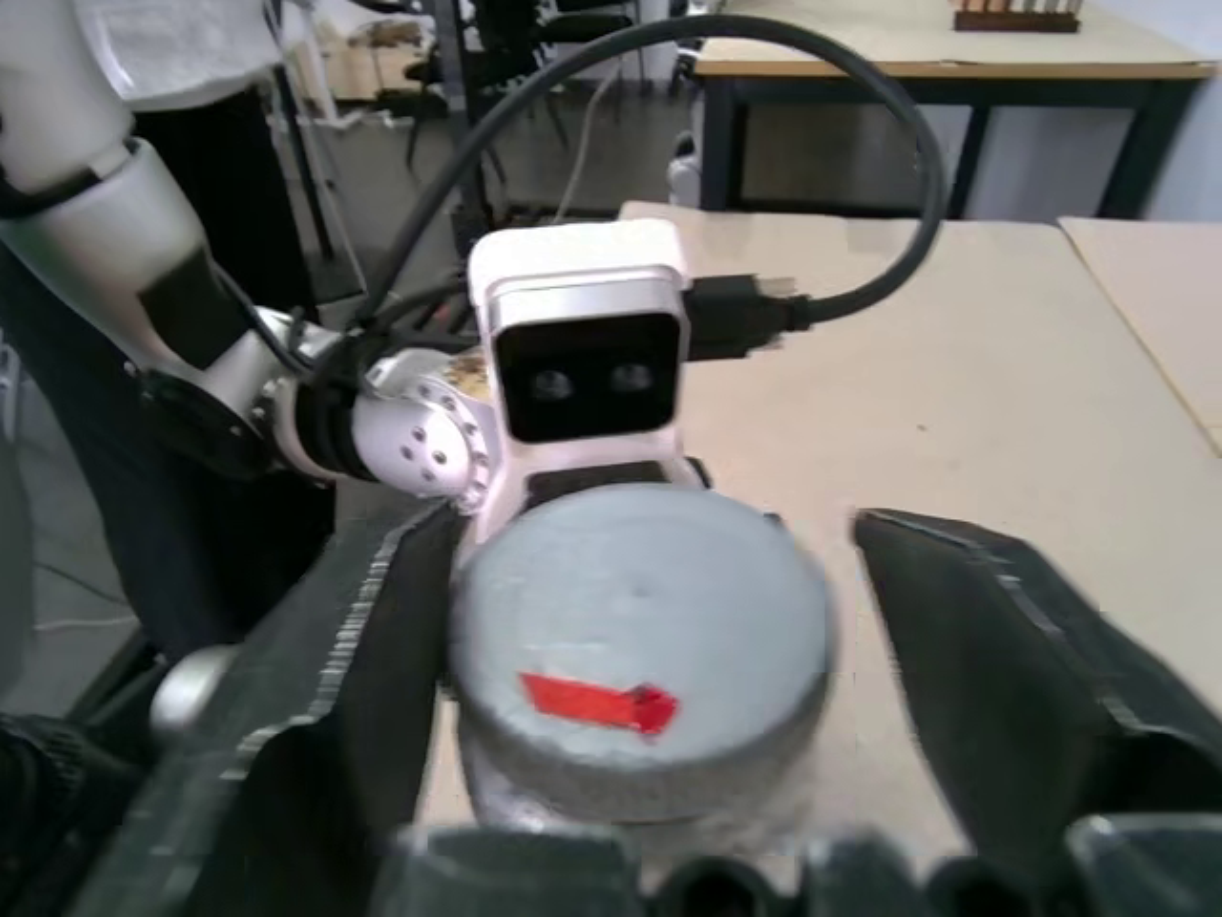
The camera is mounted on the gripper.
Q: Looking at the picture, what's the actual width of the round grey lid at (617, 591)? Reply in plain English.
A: Around 4.4 cm across.
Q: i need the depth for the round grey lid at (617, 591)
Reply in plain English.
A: Its depth is about 9.1 cm.
